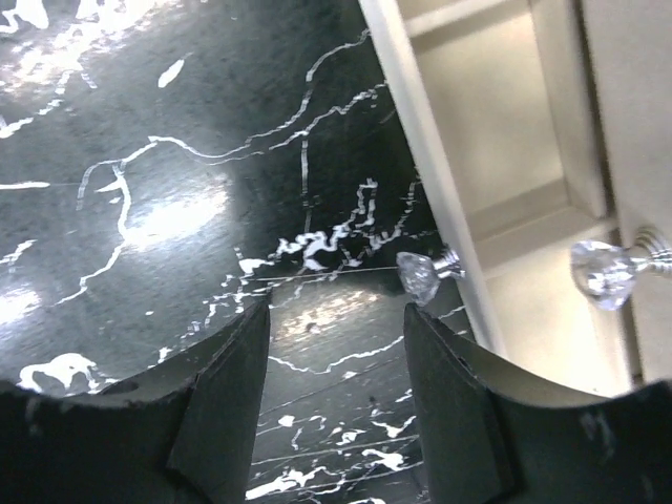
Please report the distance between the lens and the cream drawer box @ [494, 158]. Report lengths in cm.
14 cm
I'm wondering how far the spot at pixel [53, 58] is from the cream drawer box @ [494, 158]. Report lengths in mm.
140 mm
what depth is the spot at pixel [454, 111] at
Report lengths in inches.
5 in
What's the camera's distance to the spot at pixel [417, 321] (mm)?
124 mm
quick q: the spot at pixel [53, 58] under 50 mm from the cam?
Nope
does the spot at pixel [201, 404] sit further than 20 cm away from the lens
Nope
